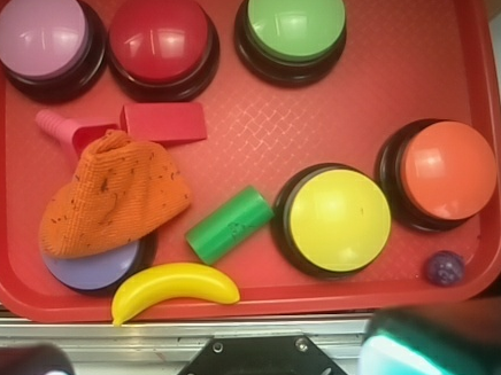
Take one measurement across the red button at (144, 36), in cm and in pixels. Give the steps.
Physical size: about 7.0 cm
Opposite edges: (109, 36), (207, 36)
Apparent size = 207 - 109 = 98 px
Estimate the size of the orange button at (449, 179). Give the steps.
Physical size: about 6.9 cm
Opposite edges: (449, 122), (449, 219)
Apparent size = 219 - 122 = 97 px
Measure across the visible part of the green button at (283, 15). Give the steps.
Physical size: about 7.0 cm
Opposite edges: (248, 15), (344, 15)
Apparent size = 344 - 248 = 96 px
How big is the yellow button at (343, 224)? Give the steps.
Physical size: about 6.9 cm
Opposite edges: (304, 184), (375, 256)
Apparent size = sqrt((375 - 304)^2 + (256 - 184)^2) = 101 px
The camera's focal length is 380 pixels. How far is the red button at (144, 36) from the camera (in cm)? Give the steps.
Depth = focal length * physical size / apparent size = 380 * 7.0 / 98 = 27.1 cm
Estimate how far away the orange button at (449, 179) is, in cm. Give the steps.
Depth = focal length * physical size / apparent size = 380 * 6.9 / 97 = 27.0 cm
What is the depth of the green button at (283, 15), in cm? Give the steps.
Depth = focal length * physical size / apparent size = 380 * 7.0 / 96 = 27.7 cm
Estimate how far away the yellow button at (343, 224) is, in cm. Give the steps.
Depth = focal length * physical size / apparent size = 380 * 6.9 / 101 = 26.0 cm
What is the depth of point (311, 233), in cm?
25.7
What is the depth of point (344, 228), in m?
0.26
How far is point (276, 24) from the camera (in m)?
0.27
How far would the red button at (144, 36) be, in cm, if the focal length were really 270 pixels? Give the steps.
Depth = focal length * physical size / apparent size = 270 * 7.0 / 98 = 19.3 cm
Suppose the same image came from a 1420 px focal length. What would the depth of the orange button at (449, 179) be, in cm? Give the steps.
Depth = focal length * physical size / apparent size = 1420 * 6.9 / 97 = 101.0 cm
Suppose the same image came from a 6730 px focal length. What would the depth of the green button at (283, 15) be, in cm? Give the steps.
Depth = focal length * physical size / apparent size = 6730 * 7.0 / 96 = 490.7 cm
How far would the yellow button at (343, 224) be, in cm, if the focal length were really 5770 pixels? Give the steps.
Depth = focal length * physical size / apparent size = 5770 * 6.9 / 101 = 394.2 cm
